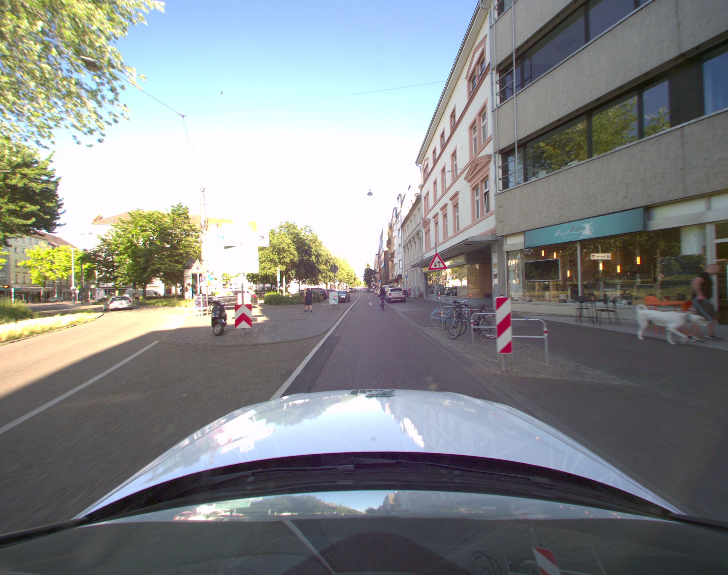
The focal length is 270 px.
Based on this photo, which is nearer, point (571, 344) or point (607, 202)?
point (571, 344)

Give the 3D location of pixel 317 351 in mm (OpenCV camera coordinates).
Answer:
(-1301, 1607, 6813)

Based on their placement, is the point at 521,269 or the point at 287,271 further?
the point at 287,271

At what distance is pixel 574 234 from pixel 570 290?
324cm

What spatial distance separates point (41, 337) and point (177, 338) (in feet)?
21.7

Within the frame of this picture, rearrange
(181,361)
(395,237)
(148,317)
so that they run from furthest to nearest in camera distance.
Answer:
1. (395,237)
2. (148,317)
3. (181,361)

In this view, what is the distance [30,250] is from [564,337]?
11757cm

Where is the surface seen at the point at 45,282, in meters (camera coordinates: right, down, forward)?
(-86.14, -1.02, 72.58)

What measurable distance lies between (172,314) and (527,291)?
22.1 meters

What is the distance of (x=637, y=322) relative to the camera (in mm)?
6386

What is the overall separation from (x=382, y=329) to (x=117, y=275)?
161 ft

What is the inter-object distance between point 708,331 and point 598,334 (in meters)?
1.87

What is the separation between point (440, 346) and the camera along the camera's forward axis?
731cm

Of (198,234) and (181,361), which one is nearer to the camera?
(181,361)

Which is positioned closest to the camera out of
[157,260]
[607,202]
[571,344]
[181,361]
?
[181,361]

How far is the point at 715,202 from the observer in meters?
7.22

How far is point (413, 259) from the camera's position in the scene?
3782cm

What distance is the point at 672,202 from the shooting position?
791cm

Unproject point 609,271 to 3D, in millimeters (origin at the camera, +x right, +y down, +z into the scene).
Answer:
(11170, -656, 12673)

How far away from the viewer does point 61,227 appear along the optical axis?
3526cm

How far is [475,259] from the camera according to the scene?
17.6 meters

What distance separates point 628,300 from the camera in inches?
352

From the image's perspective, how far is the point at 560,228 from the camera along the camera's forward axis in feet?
33.8
